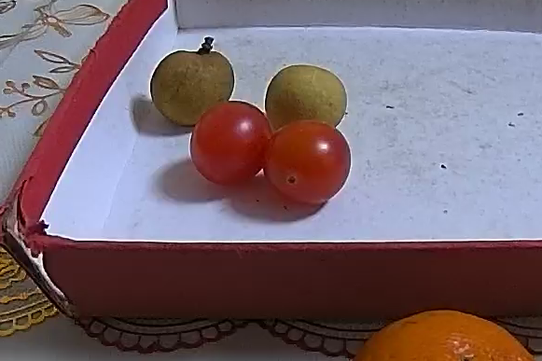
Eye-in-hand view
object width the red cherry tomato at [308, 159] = 2.5 centimetres.
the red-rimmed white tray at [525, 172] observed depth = 23.1 centimetres.
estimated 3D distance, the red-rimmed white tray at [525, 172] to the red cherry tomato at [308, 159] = 7.9 centimetres.
